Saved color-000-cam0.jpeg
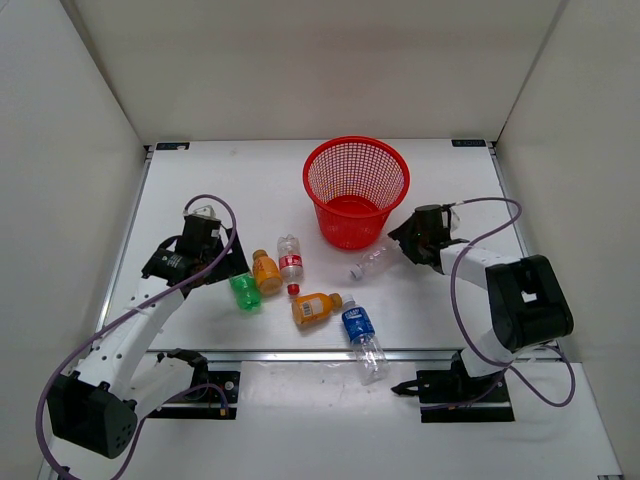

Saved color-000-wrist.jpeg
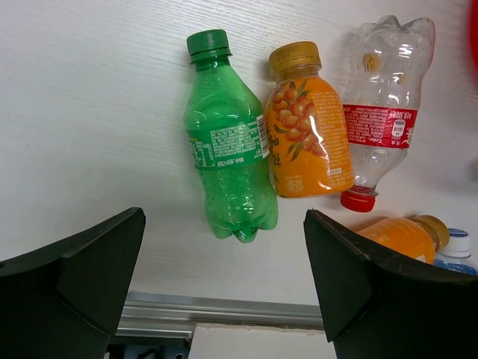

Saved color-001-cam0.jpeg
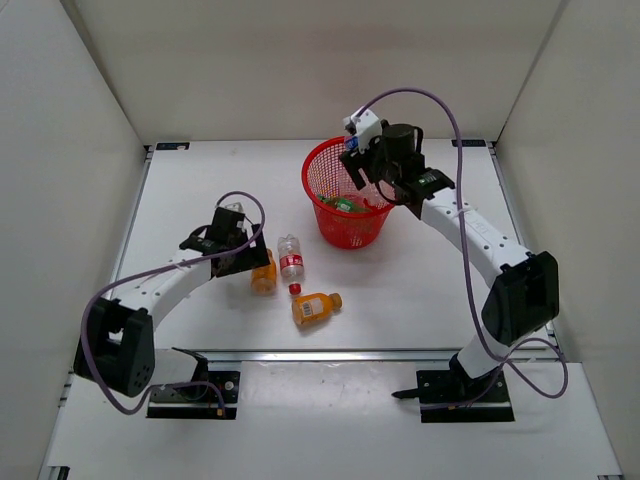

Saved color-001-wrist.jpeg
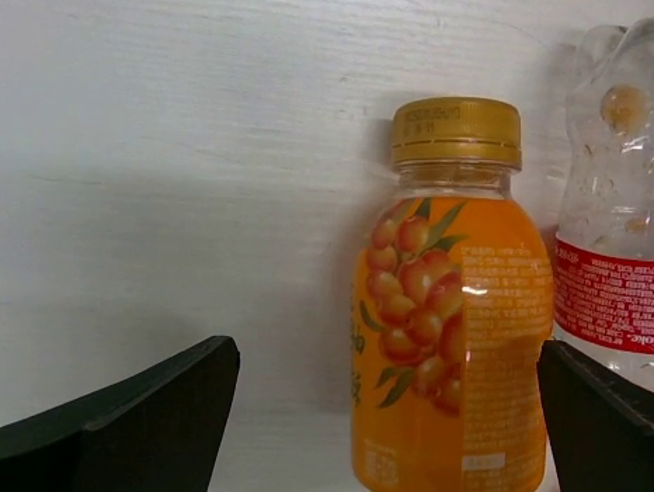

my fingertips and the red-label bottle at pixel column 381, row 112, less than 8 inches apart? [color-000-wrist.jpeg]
Yep.

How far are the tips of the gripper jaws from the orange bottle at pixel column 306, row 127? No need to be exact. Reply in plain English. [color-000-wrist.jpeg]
Measured at the fingertips, my distance to the orange bottle at pixel column 306, row 127 is 4 inches.

